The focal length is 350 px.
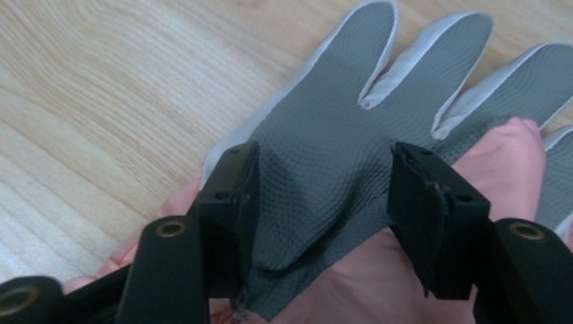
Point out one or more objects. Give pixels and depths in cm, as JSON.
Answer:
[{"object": "grey-palmed white glove", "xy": [353, 101], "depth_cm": 12.8}, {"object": "pink glove", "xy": [505, 163], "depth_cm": 11.4}]

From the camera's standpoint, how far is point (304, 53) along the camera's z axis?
5.91 inches

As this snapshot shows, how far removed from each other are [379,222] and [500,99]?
2.79 inches

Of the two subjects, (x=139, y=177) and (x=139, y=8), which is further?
(x=139, y=8)

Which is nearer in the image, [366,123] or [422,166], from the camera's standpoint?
[422,166]

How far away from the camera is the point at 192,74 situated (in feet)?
0.462

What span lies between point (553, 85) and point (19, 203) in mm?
199

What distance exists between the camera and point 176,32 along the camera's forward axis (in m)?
0.146

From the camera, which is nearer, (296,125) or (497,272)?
(497,272)

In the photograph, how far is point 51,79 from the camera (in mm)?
133

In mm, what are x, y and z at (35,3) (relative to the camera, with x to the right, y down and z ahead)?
(-103, -65, 142)

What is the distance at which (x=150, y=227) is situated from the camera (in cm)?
6.9

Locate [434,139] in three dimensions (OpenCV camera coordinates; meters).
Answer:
(0.055, -0.008, 0.127)

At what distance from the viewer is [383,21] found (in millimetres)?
139

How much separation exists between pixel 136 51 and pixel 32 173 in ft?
0.195

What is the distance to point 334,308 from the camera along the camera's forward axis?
99 millimetres

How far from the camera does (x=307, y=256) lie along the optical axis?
105 mm

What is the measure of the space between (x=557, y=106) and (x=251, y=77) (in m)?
0.120
